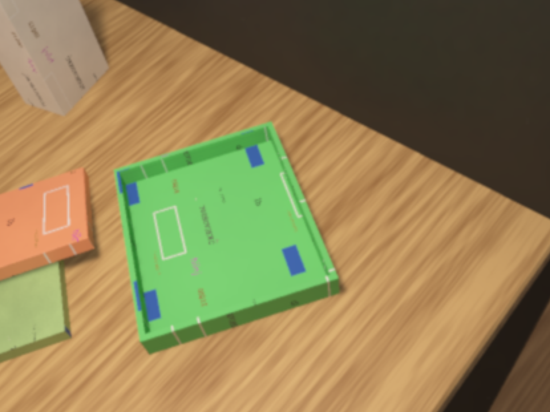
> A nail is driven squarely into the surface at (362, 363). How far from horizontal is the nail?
Around 90°.
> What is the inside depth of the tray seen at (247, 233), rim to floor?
Around 1.6 cm.
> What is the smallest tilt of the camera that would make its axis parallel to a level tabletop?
Around 54°.
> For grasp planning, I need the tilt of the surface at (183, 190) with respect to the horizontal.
Around 0°.
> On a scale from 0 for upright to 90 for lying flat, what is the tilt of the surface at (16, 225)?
Around 79°.
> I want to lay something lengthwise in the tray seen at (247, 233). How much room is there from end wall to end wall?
Around 13.0 cm.
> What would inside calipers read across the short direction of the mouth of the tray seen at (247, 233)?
Around 11.3 cm.
